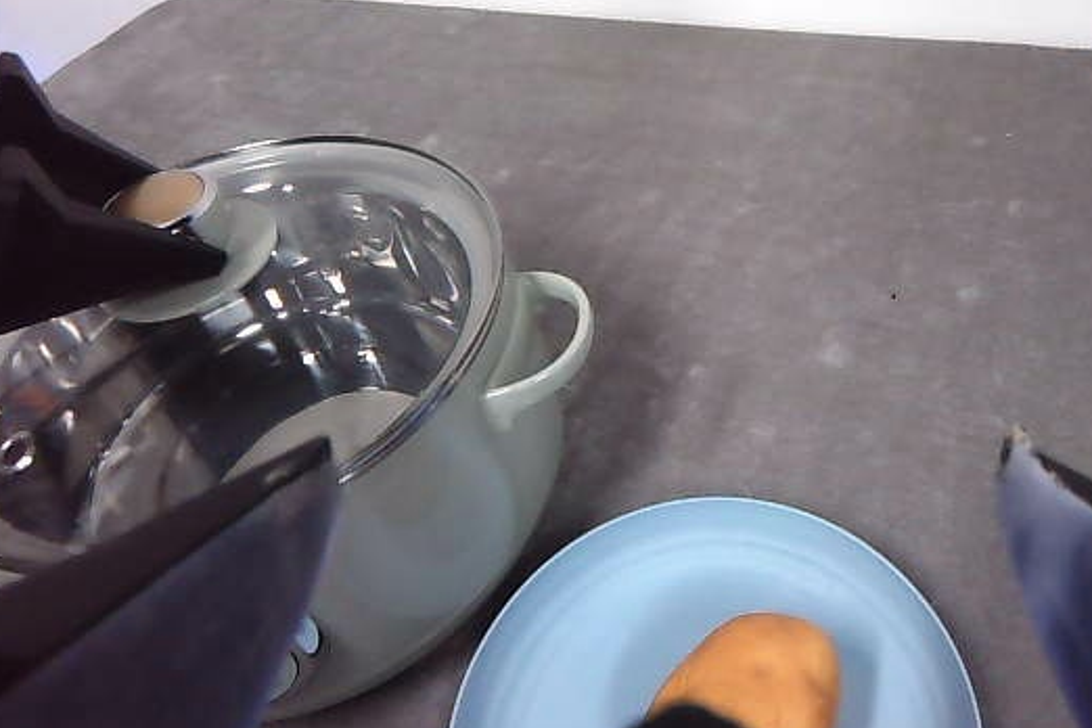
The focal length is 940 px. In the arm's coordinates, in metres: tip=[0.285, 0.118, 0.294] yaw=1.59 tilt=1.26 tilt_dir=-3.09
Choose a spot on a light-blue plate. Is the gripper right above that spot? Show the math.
Light-blue plate: pixel (578, 651)
Going straight down, the gripper lands: below the image
Error right in the image ≈ -0.060 m
Error up in the image ≈ 0.125 m
Image right, in the arm's axes = (cos(yaw), sin(yaw)) = (cos(1.59), sin(1.59)) = (-0.019, 1.000)
Image up, in the arm's axes = (-sin(yaw), cos(yaw)) = (-1.000, -0.019)
Move = error right × image right + error up × image up = -0.060 × (-0.019, 1.000) + 0.125 × (-1.000, -0.019) = (-0.124, -0.062) m
New position = tip + move = (0.285, 0.118) + (-0.124, -0.062) = (0.161, 0.056) m
Length of the move = √((-0.124)² + (-0.062)²) = 0.139 m
Lined up (within 0.02 m)? 0.139 ≥ 0.02, so no
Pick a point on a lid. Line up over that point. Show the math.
Lid: pixel (335, 331)
Going straight down, the gripper lands: below the image
Error right in the image ≈ -0.186 m
Error up in the image ≈ 0.268 m
Image right, in the arm's axes = (cos(yaw), sin(yaw)) = (cos(1.59), sin(1.59)) = (-0.019, 1.000)
Image up, in the arm's axes = (-sin(yaw), cos(yaw)) = (-1.000, -0.019)
Move = error right × image right + error up × image up = -0.186 × (-0.019, 1.000) + 0.268 × (-1.000, -0.019) = (-0.264, -0.191) m
New position = tip + move = (0.285, 0.118) + (-0.264, -0.191) = (0.021, -0.073) m
Length of the move = √((-0.264)² + (-0.191)²) = 0.326 m
Lined up already (within 0.02 m)? 0.326 ≥ 0.02, so no
